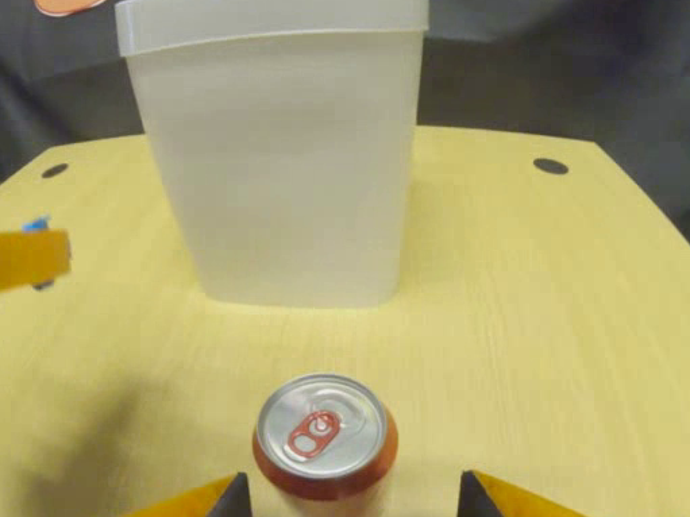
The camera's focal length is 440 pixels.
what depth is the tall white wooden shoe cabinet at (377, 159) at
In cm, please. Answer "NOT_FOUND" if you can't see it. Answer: NOT_FOUND
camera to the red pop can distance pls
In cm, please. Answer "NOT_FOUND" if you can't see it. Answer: 13.9
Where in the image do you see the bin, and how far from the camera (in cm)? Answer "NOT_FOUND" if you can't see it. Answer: (282, 149), 27.6 centimetres
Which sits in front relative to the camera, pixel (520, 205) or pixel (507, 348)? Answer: pixel (507, 348)
